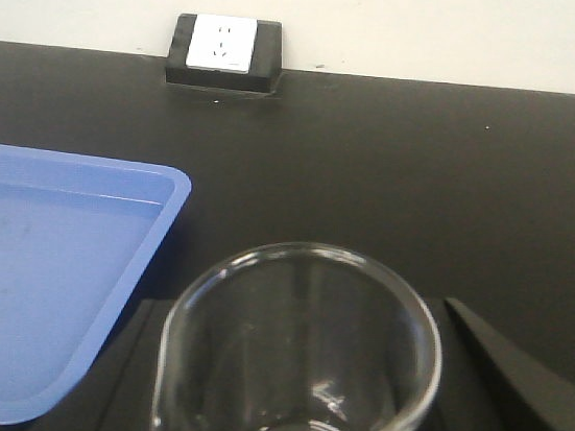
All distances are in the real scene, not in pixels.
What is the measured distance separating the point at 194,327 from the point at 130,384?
0.020 meters

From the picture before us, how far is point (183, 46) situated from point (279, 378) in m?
0.666

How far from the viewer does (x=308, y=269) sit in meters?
0.116

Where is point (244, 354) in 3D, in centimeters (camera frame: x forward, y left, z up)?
(11.3, 0.9, -3.0)

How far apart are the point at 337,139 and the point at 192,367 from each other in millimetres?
525

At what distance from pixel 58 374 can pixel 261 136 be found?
346mm

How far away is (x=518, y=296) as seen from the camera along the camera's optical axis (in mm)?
410

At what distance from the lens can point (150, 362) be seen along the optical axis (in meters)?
0.091

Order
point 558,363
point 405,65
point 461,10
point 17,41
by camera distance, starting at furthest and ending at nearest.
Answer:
point 17,41, point 405,65, point 461,10, point 558,363

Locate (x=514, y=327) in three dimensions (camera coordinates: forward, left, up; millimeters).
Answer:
(386, -169, -83)

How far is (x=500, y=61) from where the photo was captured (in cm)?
71.1

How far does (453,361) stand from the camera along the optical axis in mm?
91

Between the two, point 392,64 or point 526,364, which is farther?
point 392,64

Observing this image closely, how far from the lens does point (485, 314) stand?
39.3cm

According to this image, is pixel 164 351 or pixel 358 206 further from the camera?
pixel 358 206

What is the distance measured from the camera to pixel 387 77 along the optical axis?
0.749 meters

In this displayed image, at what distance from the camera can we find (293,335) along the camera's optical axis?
0.385 feet

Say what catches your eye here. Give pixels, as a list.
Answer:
- small clear glass beaker (294, 358)
